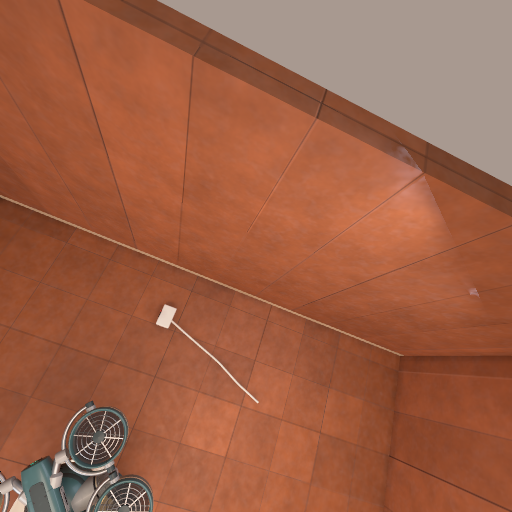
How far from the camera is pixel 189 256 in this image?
204.7cm

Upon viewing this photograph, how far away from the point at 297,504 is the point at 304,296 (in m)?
1.507

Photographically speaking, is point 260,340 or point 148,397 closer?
point 148,397

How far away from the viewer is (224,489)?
1.988 metres

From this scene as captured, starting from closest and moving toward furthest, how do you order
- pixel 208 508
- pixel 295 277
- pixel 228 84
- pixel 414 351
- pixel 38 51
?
pixel 228 84 < pixel 38 51 < pixel 295 277 < pixel 208 508 < pixel 414 351

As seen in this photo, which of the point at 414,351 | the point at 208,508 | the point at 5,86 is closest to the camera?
the point at 5,86

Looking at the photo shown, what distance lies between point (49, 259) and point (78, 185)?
2.988ft

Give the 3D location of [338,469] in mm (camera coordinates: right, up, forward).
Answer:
(638, -1650, 2227)

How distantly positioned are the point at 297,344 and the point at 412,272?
139.3 centimetres

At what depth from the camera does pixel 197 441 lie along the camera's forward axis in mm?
2035

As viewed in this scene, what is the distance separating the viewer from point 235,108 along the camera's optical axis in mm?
806

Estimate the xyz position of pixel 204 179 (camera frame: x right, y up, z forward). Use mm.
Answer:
(-207, 307, 1155)

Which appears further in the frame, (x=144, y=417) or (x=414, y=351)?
(x=414, y=351)

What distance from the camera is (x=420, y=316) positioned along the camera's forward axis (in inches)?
67.22

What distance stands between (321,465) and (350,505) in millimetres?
349

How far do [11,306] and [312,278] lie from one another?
6.755 ft

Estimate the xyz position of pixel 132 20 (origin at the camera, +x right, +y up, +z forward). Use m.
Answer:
(-0.296, 0.565, 0.691)

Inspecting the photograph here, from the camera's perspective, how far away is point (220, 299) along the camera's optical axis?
2.401 m

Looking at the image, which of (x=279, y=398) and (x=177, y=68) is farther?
(x=279, y=398)

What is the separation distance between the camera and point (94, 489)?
4.244 feet

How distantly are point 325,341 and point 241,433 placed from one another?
996 millimetres

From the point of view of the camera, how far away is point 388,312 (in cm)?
181.0

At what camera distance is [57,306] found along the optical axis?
2.068 metres
